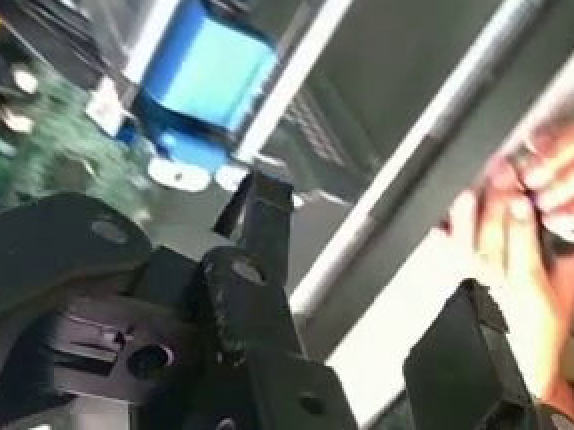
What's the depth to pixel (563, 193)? 48.4 centimeters.
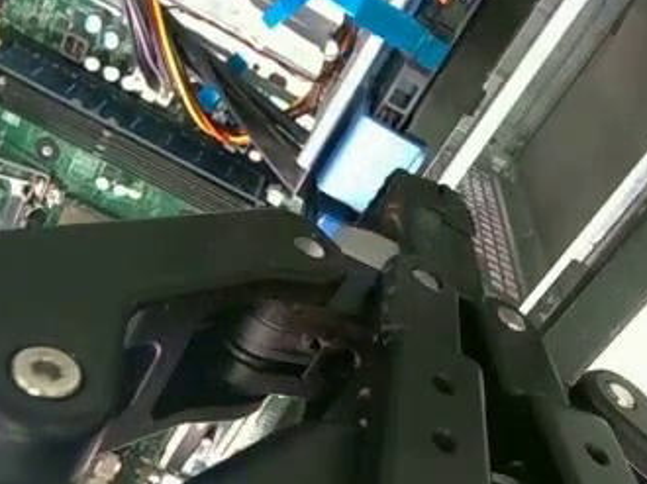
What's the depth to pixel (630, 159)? 25.5 centimeters.
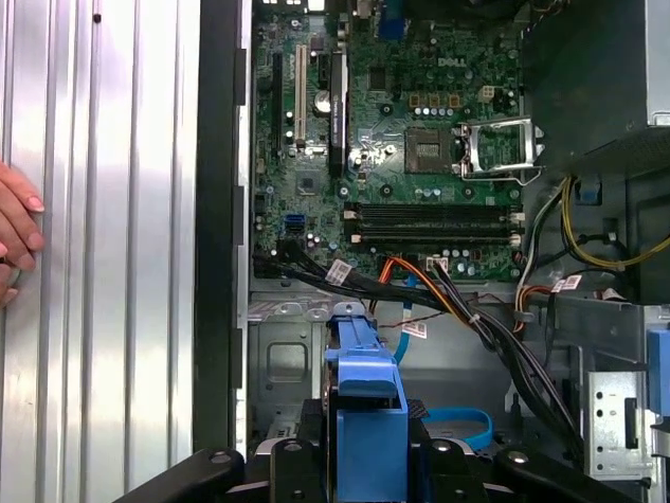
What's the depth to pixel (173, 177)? 39.8 centimeters.
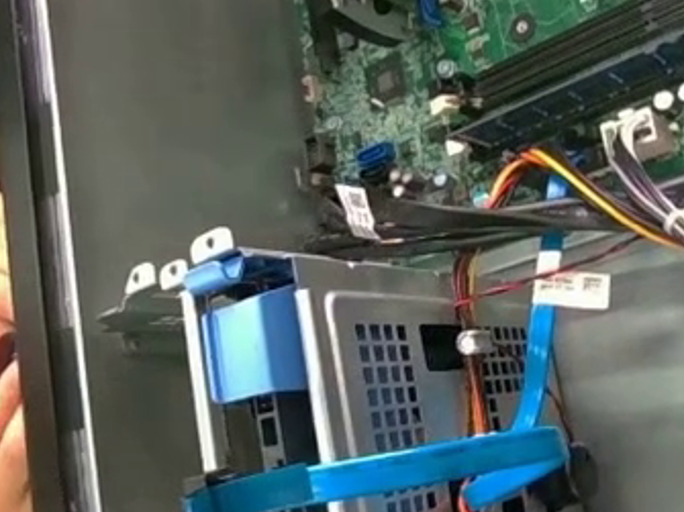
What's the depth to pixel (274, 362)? 21.8 centimeters.
